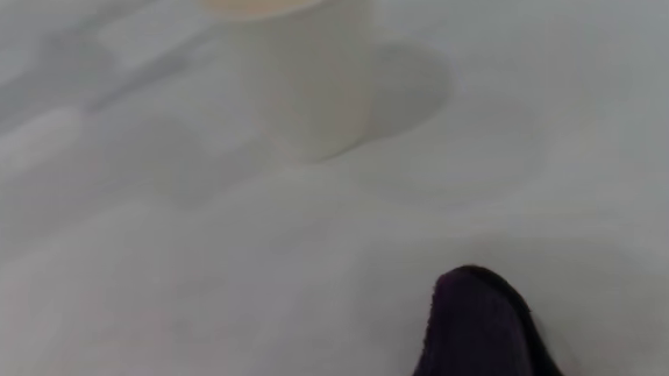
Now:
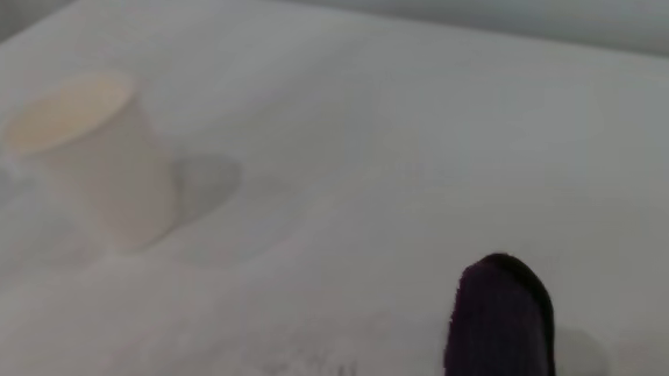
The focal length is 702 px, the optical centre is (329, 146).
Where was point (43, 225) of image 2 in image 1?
[185, 115]
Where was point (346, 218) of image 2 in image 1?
[587, 186]
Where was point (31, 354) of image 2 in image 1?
[183, 281]
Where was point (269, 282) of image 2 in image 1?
[487, 254]
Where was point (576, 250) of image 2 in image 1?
out of view
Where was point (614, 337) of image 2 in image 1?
out of view
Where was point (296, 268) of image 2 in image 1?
[523, 243]
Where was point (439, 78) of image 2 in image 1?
out of view
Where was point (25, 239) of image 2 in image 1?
[163, 128]
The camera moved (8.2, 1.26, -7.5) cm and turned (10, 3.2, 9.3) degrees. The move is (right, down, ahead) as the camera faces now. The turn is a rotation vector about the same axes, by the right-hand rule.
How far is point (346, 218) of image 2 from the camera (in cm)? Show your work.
Match in image 1: (587, 186)
Lens distortion: small
With the camera's turn undone = (587, 186) rotated by (-10, -3.2, -9.3) degrees = (561, 269)
Shift in x = 561 − 346 = 215 px
Pixels from centre = 561 − 329 = 232 px
Depth = (focal length × move right − pixels from centre × move ahead) ÷ shift = (702 × 8.2 − 232 × (-7.5)) ÷ 215 = (5756.4 − (-1740)) ÷ 215 = 7496.4 ÷ 215 = 34.9 cm
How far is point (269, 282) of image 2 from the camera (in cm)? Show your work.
Match in image 1: (487, 254)
Lens distortion: small
With the camera's turn undone = (487, 254) rotated by (-10, -3.2, -9.3) degrees = (478, 356)
Shift in x = 478 − 269 = 209 px
Pixels from centre = 478 − 329 = 149 px
Depth = (focal length × move right − pixels from centre × move ahead) ÷ shift = (702 × 8.2 − 149 × (-7.5)) ÷ 209 = (5756.4 − (-1117.5)) ÷ 209 = 6873.9 ÷ 209 = 32.9 cm
